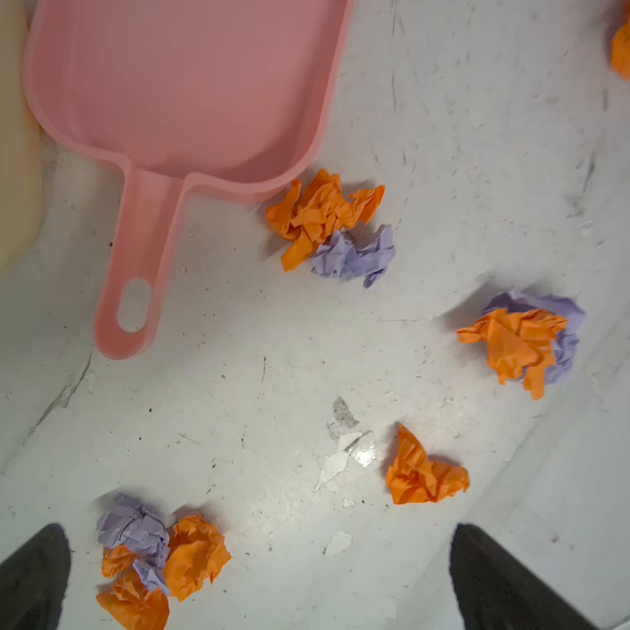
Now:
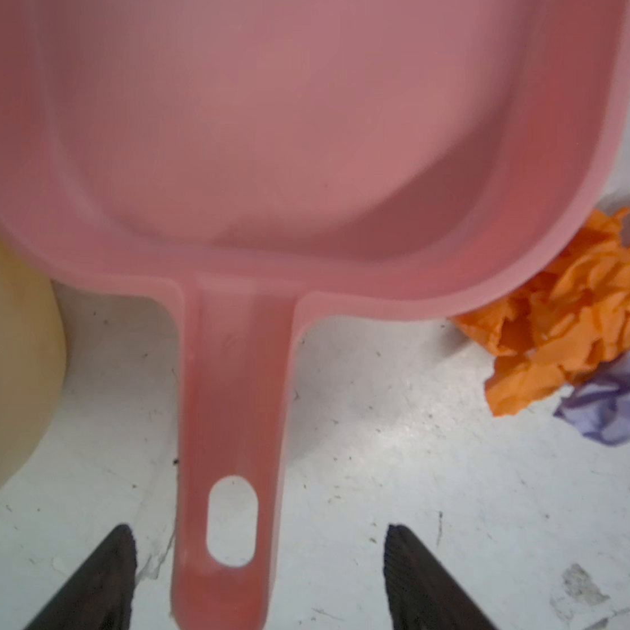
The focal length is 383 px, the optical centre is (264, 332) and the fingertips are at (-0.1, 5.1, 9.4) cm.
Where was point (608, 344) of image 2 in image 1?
[328, 228]
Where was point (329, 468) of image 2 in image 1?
[200, 321]
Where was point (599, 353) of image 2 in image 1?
[324, 232]
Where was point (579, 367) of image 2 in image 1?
[318, 240]
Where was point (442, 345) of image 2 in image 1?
[268, 247]
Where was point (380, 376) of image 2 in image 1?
[234, 262]
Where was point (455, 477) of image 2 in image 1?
[274, 332]
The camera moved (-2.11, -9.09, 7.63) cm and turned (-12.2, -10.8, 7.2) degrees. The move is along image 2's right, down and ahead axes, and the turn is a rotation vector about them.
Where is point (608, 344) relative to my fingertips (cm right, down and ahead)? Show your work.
Match in image 1: (328, 228)
Lens distortion: small
Without the rotation = (328, 228) rotated by (12.2, 10.8, -7.2) degrees = (394, 112)
Parallax in y = 112 - 344 = -232 px
Pixels from centre = 112 - 332 = -220 px
Depth = (focal length × move down - pixels from centre × move ahead) / parallax = (383 × (-9.09) - (-220) × 7.63) / (-232) = (-3481.47 - (-1678.6)) / (-232) = -1802.87 / (-232) = 7.8 cm
Right of the camera = (x - centre x) × depth / focal length = (608 - 264) × 7.8 / 383 = 7.0 cm
Down from the camera = (y - centre y) × depth / focal length = (344 - 332) × 7.8 / 383 = 0.2 cm
From the fingertips = (right, down, depth) - fingertips = (7.0, 0.2, 7.8) - (-0.1, 5.1, 9.4) = (7.1, -4.9, -1.6) cm
Between the fingers? no
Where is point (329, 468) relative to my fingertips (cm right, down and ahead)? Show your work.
Match in image 1: (200, 321)
Lens distortion: small
Without the rotation = (200, 321) rotated by (12.2, 10.8, -7.2) degrees = (266, 242)
Parallax in y = 242 - 468 = -226 px
Pixels from centre = 242 - 332 = -90 px
Depth = (focal length × move down - pixels from centre × move ahead) / parallax = (383 × (-9.09) - (-90) × 7.63) / (-226) = (-3481.47 - (-686.7)) / (-226) = -2794.77 / (-226) = 12.4 cm
Right of the camera ≈ 2.1 cm
Down from the camera ≈ 4.1 cm
From the fingertips = (right, down, depth) - fingertips = (2.1, 4.1, 12.4) - (-0.1, 5.1, 9.4) = (2.2, -1.0, 3.0) cm
Between the fingers? no
